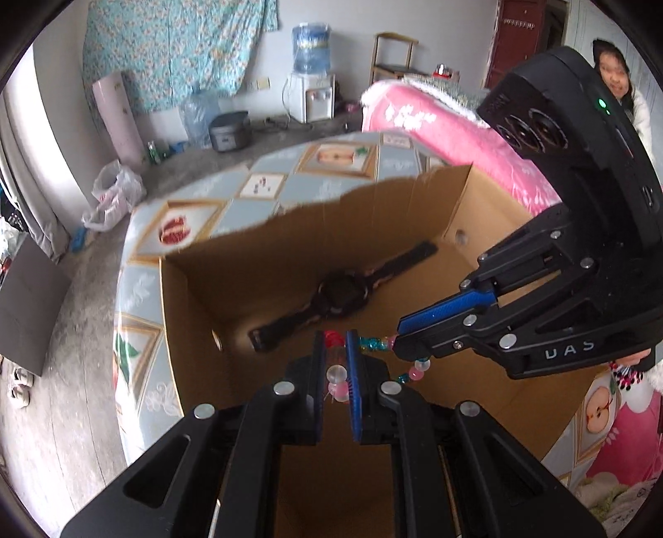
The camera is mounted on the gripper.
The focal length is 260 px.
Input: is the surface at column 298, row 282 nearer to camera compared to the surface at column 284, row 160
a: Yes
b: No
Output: a
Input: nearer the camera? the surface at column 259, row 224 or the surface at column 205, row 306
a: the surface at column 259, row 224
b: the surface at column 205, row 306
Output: a
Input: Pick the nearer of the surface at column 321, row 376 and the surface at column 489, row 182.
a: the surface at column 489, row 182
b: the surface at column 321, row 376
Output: b
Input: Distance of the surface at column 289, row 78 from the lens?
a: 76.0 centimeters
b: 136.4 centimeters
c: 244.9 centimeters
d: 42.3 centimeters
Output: b
